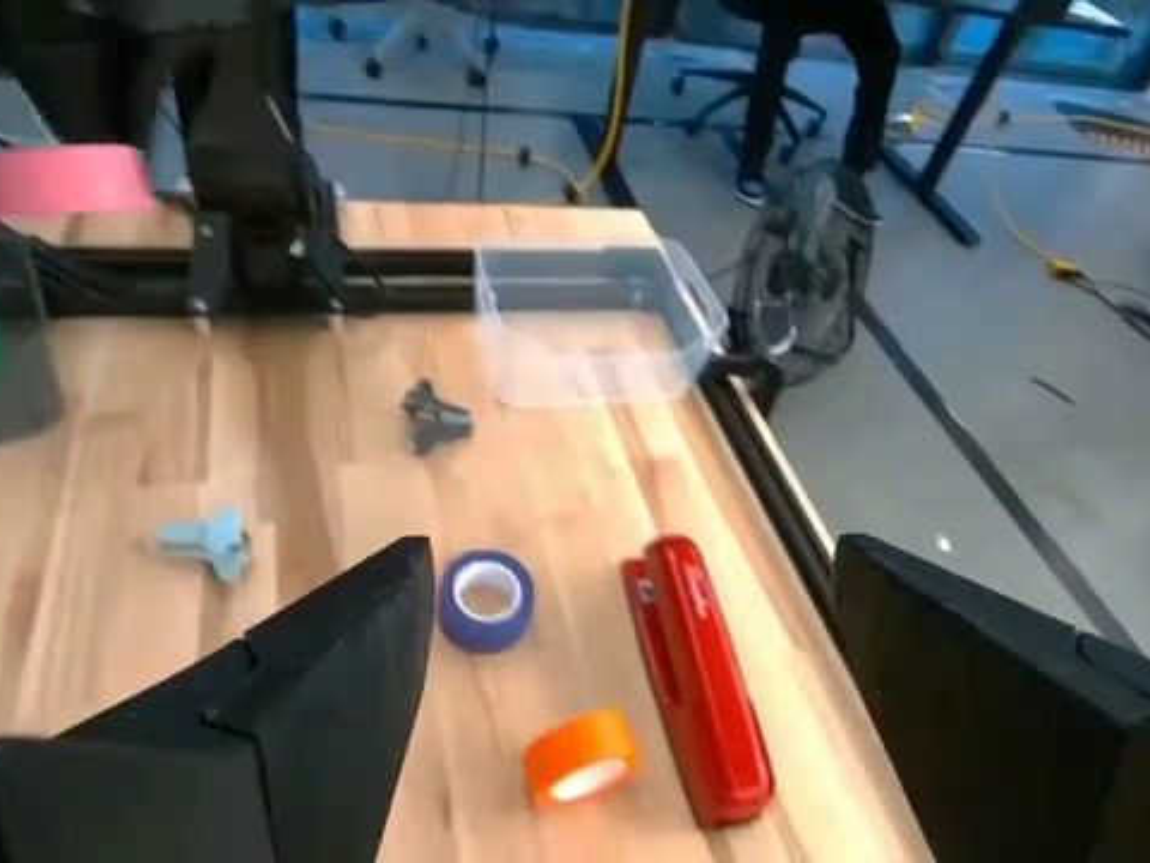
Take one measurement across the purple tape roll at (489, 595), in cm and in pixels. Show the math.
True size ≈ 6.6 cm
Edge pixels: (487, 550), (487, 653)
Size in the image = 653 − 550 = 103 px
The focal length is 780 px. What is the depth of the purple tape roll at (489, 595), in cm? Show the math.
Distance = focal length × true size ÷ size in the image = 780 × 6.6 ÷ 103 = 50.0 cm
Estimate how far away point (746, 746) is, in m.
0.427
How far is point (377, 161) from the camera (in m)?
2.664
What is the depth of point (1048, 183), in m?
3.727
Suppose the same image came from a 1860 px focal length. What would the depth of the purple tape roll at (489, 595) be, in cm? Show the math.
Distance = focal length × true size ÷ size in the image = 1860 × 6.6 ÷ 103 = 119.2 cm
